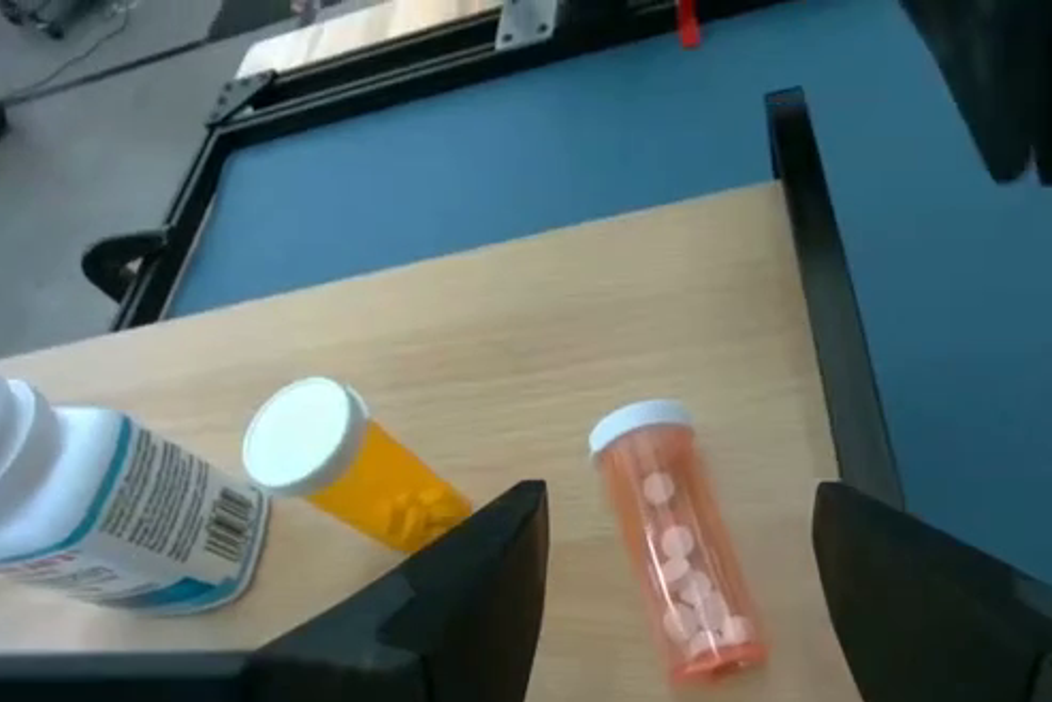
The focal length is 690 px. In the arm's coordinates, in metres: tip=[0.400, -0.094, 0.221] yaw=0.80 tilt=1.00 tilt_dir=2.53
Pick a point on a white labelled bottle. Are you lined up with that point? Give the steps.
White labelled bottle: at (80, 491)
Where the gripper would land if lowered vertically: (725, 613)
Gap right in the picture ≈ -0.135 m
Gap up in the picture ≈ 0.022 m
Picture right, in the arm's axes = (cos(yaw), sin(yaw)) = (cos(0.80), sin(0.80)) = (0.697, 0.717)
Picture up, in the arm's axes = (-sin(yaw), cos(yaw)) = (-0.717, 0.697)
Move = gap right * picture right + gap up * picture up = -0.135 * (0.697, 0.717) + 0.022 * (-0.717, 0.697) = (-0.110, -0.081) m
New position = tip + move = (0.400, -0.094) + (-0.110, -0.081) = (0.290, -0.175) m
Distance to move = sqrt((-0.110)^2 + (-0.081)^2) = 0.137 m
Lined up (within 0.02 m)? 0.137 >= 0.02, so no
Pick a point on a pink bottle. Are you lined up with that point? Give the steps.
Pink bottle: at (677, 560)
Where the gripper would land if lowered vertically: (725, 613)
Gap right in the picture ≈ -0.010 m
Gap up in the picture ≈ 0.014 m
Picture right, in the arm's axes = (cos(yaw), sin(yaw)) = (cos(0.80), sin(0.80)) = (0.697, 0.717)
Picture up, in the arm's axes = (-sin(yaw), cos(yaw)) = (-0.717, 0.697)
Move = gap right * picture right + gap up * picture up = -0.010 * (0.697, 0.717) + 0.014 * (-0.717, 0.697) = (-0.017, 0.003) m
New position = tip + move = (0.400, -0.094) + (-0.017, 0.003) = (0.383, -0.091) m
Distance to move = sqrt((-0.017)^2 + 0.003^2) = 0.017 m
Lined up (within 0.02 m)? 0.017 < 0.02, so yes
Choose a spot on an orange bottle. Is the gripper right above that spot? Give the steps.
Orange bottle: at (348, 461)
Where the gripper would land if lowered vertically: (725, 613)
Gap right in the picture ≈ -0.068 m
Gap up in the picture ≈ 0.021 m
Picture right, in the arm's axes = (cos(yaw), sin(yaw)) = (cos(0.80), sin(0.80)) = (0.697, 0.717)
Picture up, in the arm's axes = (-sin(yaw), cos(yaw)) = (-0.717, 0.697)
Move = gap right * picture right + gap up * picture up = -0.068 * (0.697, 0.717) + 0.021 * (-0.717, 0.697) = (-0.062, -0.034) m
New position = tip + move = (0.400, -0.094) + (-0.062, -0.034) = (0.338, -0.128) m
Distance to move = sqrt((-0.062)^2 + (-0.034)^2) = 0.071 m
Lined up (within 0.02 m)? 0.071 >= 0.02, so no
